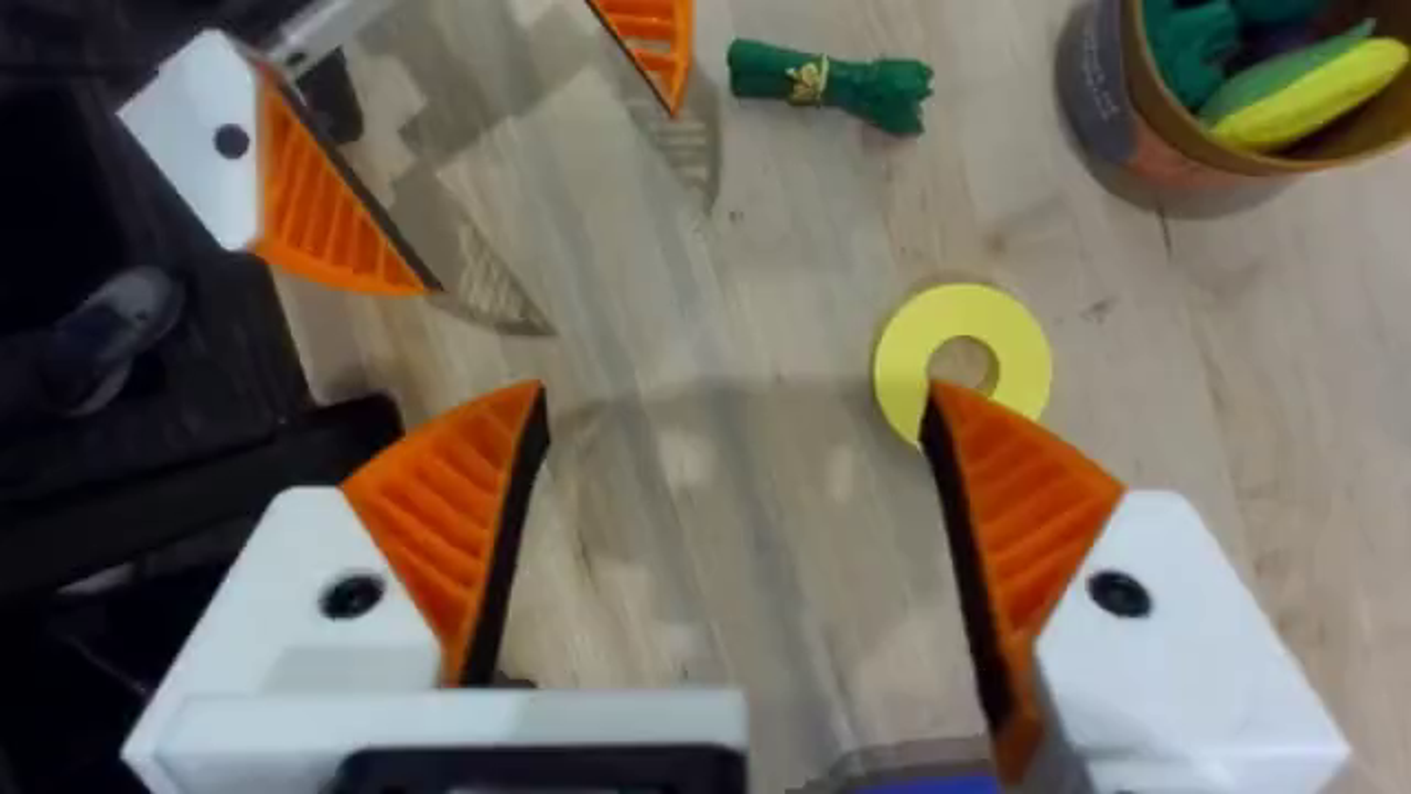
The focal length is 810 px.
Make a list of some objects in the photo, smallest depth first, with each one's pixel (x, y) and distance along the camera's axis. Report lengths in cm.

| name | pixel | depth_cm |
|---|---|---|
| round container | [1116, 102] | 34.8 |
| green vegetable bundle | [887, 93] | 38.8 |
| yellow ring | [929, 320] | 40.2 |

